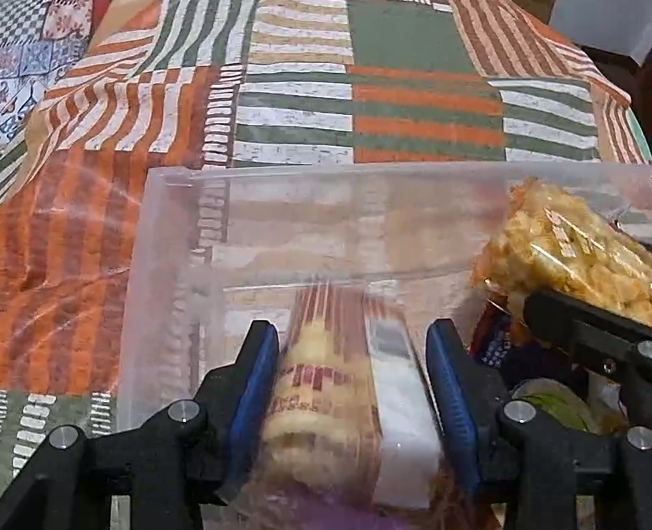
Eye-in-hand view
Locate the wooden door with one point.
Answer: Not in frame.
Is a long cracker pack in the frame? (Y/N)
Answer: Y.
The point at column 455, row 42 vs the point at column 311, row 371, which is nearer the lens?
Answer: point at column 311, row 371
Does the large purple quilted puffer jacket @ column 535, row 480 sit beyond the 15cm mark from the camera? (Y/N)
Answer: Large purple quilted puffer jacket not found.
how far away is the bedspread @ column 409, row 58 from the camera in this shot
Use cm.
Answer: 32
